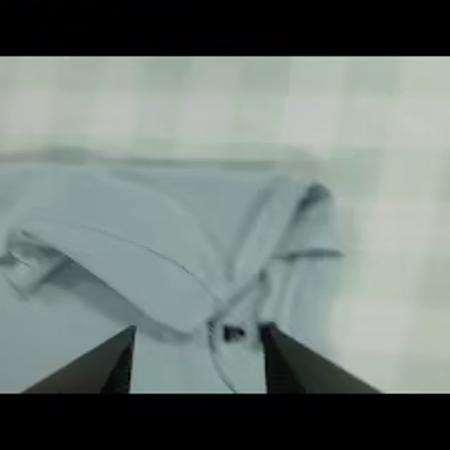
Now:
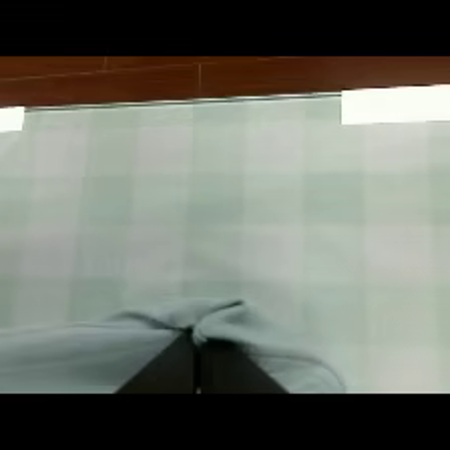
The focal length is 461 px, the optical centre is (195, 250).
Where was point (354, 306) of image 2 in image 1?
[366, 167]
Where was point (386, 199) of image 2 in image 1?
out of view
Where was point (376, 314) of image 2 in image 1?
[384, 174]
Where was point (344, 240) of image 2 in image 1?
[365, 109]
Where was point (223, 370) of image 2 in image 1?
on the gripper
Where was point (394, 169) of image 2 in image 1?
out of view
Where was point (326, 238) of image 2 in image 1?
[349, 107]
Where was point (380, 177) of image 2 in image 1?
out of view
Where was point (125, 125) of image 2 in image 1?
out of view
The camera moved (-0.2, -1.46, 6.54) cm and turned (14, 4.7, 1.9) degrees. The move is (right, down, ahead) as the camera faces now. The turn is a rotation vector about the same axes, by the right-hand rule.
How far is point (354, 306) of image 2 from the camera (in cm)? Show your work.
Match in image 1: (366, 167)
Lens distortion: small
Corrected for the turn = (366, 167) rotated by (-14, -4.7, -1.9) degrees = (321, 277)
Disparity in x = 321 - 354 = -33 px
Pixels from centre = 321 - 195 = 126 px
Depth = (focal length * move right - pixels from centre * move ahead) / disparity = (461 * (-0.2) - 126 * 6.54) / (-33) = (-92.2 - 824.04) / (-33) = -916.24 / (-33) = 27.8 cm
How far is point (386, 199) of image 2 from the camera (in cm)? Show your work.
Match in image 1: out of view, so can't triangulate
Estimated depth ≈ 29.8 cm
